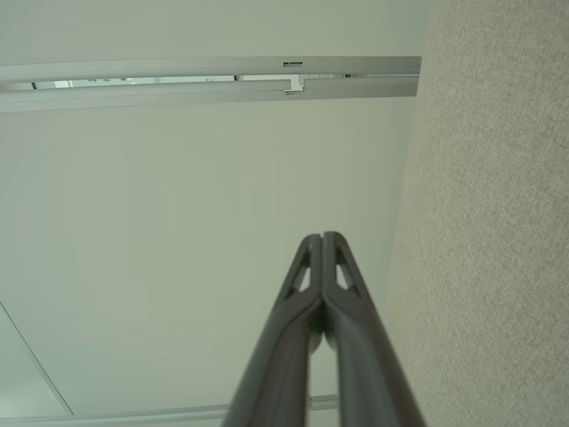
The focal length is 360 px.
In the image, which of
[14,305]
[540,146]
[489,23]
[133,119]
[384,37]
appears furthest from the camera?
[14,305]

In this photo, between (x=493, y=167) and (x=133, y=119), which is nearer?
(x=493, y=167)

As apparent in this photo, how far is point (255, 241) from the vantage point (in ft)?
2.708

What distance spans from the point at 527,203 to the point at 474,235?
5.7 centimetres

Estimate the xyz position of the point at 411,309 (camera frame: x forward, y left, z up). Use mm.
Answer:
(367, -132, -100)

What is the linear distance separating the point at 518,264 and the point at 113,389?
1.215 metres

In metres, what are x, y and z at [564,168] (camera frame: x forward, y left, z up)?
(0.146, -0.121, 0.019)

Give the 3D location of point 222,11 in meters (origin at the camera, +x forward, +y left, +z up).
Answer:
(0.609, 0.103, 0.336)

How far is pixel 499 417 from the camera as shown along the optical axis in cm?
20.5

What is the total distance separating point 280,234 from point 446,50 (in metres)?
0.591

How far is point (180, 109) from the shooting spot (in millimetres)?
676

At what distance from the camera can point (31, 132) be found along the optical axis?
68.7 cm

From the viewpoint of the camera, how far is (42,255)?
832 millimetres

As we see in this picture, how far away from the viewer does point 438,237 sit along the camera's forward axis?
289 millimetres

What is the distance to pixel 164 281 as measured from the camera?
873 millimetres

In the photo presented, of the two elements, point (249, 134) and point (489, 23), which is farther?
point (249, 134)

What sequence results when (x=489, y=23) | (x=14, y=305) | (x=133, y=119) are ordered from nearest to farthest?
(x=489, y=23) → (x=133, y=119) → (x=14, y=305)

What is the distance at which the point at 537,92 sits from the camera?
16.3cm

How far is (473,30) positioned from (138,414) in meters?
1.284

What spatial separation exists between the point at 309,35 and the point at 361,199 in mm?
340

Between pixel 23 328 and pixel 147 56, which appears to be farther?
pixel 23 328

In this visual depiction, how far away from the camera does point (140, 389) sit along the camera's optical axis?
1091mm

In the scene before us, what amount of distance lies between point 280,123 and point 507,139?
21.27 inches
